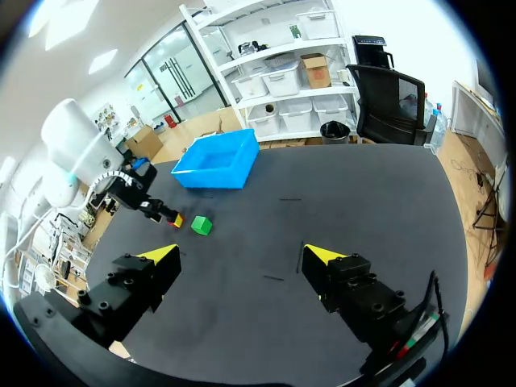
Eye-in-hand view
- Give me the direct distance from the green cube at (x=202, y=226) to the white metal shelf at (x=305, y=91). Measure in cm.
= 127.5
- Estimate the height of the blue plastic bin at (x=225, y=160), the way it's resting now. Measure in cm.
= 7.0
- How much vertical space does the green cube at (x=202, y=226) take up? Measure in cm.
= 2.8
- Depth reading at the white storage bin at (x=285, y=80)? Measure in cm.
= 107.8
